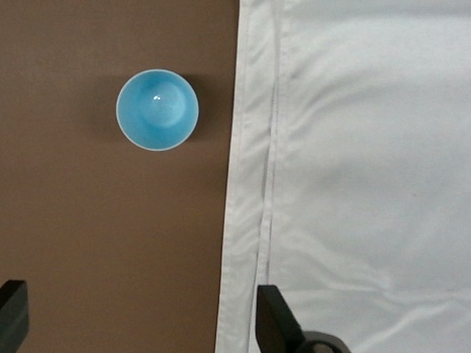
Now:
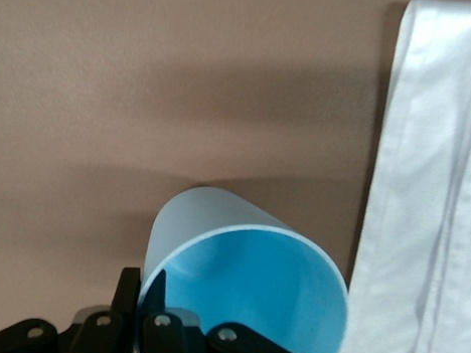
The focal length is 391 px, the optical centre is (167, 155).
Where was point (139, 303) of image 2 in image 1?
on the gripper
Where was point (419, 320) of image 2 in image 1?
[270, 134]
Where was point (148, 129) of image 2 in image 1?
[121, 43]
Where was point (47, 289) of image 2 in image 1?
[76, 136]
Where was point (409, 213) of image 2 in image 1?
[257, 76]
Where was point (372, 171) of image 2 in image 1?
[237, 56]
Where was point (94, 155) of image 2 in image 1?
[95, 60]
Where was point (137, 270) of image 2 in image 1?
on the gripper
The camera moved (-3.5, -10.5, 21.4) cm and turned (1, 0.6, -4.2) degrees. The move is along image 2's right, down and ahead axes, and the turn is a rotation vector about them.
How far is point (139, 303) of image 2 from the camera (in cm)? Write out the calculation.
Same point in image 1: it moves with the camera, so can't triangulate
Depth ≈ 13.3 cm
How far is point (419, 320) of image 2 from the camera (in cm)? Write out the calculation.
Same point in image 1: (270, 134)
Lens distortion: small
Corrected for the turn = (270, 134) rotated by (-1, -0.6, 4.2) degrees = (267, 148)
Shift in y = 148 - 320 = -172 px
Pixels from centre = 148 - 155 = -7 px
Depth = (focal length × move down - pixels from centre × move ahead) / shift = (391 × (-10.5) - (-7) × 21.4) / (-172) = (-4105.5 - (-149.8)) / (-172) = -3955.7 / (-172) = 23.0 cm
